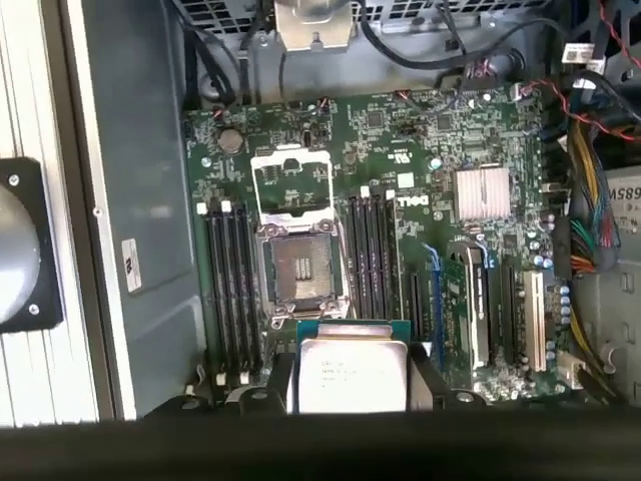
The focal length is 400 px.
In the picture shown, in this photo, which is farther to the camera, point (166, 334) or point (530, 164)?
point (530, 164)

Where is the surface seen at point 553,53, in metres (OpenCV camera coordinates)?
(0.197, -0.163, 0.332)

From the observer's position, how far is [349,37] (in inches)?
10.03

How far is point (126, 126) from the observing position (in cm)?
23.3

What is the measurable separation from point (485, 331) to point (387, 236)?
0.361ft

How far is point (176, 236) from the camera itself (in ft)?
1.02

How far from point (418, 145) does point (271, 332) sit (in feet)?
0.68

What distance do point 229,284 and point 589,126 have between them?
1.002 ft

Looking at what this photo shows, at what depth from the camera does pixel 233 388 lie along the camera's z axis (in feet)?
1.18

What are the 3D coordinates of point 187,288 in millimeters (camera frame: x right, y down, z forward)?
(-110, 35, 324)

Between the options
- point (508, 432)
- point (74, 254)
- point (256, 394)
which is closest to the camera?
point (508, 432)

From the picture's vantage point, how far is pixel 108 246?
19.6 centimetres

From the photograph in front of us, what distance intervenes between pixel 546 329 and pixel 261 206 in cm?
27.2

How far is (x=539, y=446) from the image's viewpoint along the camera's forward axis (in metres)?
0.08

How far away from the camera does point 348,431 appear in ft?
0.28

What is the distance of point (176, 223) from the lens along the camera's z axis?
1.024 ft

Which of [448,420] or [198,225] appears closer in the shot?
[448,420]

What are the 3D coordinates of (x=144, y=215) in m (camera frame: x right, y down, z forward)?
(-0.115, -0.019, 0.257)

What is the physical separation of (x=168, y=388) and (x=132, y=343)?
6.8 centimetres

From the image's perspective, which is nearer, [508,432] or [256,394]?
[508,432]

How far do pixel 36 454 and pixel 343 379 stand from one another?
0.14m

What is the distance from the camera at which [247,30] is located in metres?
0.34

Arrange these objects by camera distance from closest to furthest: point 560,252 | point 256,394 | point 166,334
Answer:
1. point 256,394
2. point 166,334
3. point 560,252
